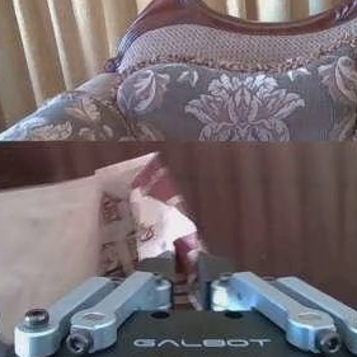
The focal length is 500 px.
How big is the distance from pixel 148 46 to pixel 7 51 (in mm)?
1196

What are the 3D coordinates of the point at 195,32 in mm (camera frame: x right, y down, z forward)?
(52, -462, 1549)

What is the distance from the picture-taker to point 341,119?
4.260 feet

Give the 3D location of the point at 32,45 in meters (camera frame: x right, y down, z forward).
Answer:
(-0.722, -0.661, 2.402)

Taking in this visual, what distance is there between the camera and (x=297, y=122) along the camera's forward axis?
1310 millimetres

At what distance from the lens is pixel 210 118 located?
1373 millimetres

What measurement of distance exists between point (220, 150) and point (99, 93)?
3.787 ft

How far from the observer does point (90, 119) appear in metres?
1.39

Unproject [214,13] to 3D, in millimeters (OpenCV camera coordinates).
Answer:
(115, -532, 1578)

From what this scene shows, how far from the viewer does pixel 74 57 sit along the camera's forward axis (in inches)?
93.74

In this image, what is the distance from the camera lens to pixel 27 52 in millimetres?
2424

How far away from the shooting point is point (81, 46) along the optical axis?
7.740 feet

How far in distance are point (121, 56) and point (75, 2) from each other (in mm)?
761

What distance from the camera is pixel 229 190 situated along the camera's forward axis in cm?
35.2

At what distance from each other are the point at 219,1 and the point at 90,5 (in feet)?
2.02

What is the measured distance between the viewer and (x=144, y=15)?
1633 mm
